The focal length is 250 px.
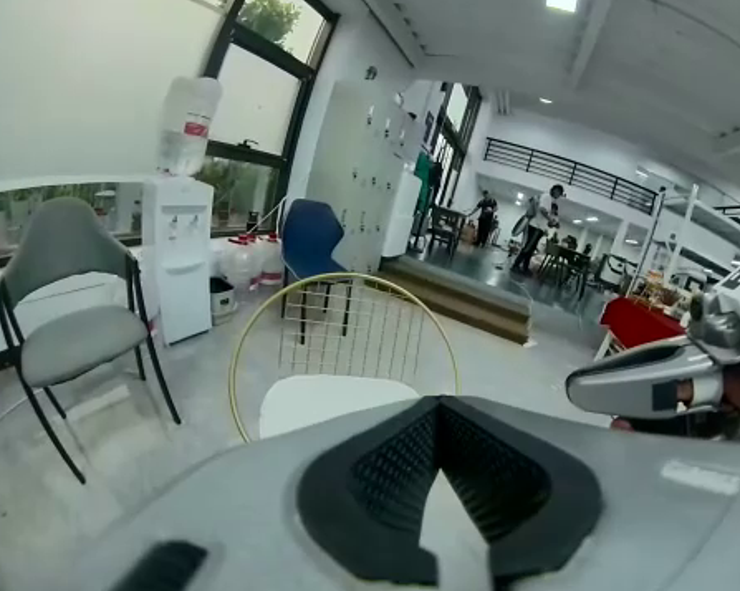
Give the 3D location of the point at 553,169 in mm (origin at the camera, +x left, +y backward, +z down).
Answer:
(-4392, -4622, -3134)

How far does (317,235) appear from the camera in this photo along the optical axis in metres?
1.726

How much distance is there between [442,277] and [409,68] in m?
2.639

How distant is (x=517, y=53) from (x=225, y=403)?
357.2 cm

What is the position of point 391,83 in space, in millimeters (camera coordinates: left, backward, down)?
(-122, -2277, -2364)

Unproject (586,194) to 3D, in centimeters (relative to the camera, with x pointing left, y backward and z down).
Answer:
(-525.0, -440.6, -251.1)

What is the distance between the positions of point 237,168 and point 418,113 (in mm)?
2518

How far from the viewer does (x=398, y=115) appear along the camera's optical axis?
1984mm

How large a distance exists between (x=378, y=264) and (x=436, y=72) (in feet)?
8.062

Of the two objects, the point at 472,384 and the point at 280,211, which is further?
the point at 280,211

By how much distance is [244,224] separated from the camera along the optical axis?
2.194 metres

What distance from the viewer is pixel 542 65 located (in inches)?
60.43

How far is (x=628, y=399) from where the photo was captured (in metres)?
0.102

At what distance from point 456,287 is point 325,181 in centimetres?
172.2

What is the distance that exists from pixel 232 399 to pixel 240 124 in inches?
79.25

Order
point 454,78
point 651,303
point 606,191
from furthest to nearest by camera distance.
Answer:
point 606,191 → point 454,78 → point 651,303

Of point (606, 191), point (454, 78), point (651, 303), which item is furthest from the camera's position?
point (606, 191)

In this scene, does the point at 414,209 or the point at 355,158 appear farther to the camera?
the point at 414,209

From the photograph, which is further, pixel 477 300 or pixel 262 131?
pixel 477 300

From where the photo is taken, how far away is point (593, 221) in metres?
4.522

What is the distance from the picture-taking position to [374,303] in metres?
2.326

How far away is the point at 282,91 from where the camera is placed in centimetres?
173.5

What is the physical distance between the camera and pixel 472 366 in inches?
64.11
